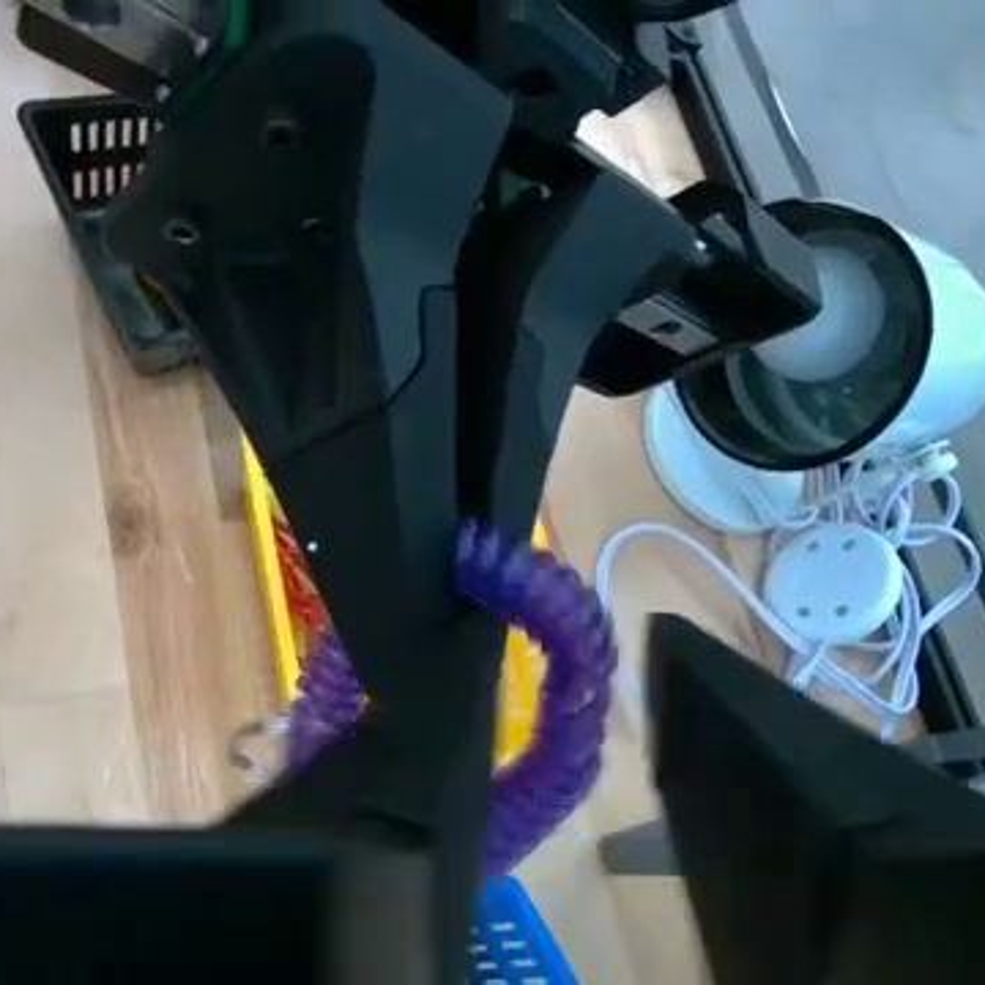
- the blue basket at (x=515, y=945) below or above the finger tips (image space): Below.
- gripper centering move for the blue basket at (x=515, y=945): Left by 0.1cm; down by 20.3cm.
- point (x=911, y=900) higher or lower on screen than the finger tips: Lower.
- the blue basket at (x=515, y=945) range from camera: 31.3cm.
